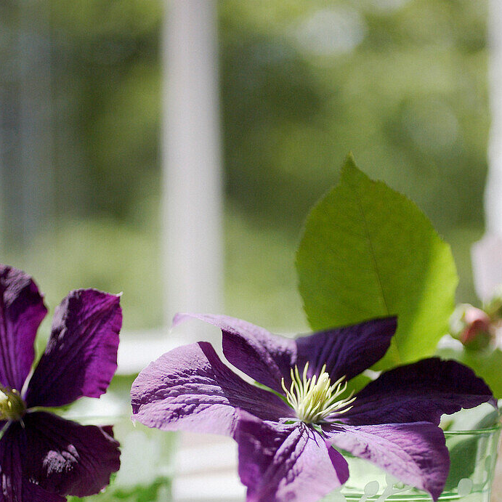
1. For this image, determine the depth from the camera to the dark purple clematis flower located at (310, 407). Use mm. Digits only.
392
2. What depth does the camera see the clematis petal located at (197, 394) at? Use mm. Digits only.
379
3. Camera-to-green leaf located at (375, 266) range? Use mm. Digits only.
431
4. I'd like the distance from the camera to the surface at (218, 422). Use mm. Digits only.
368
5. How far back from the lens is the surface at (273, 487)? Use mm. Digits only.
349
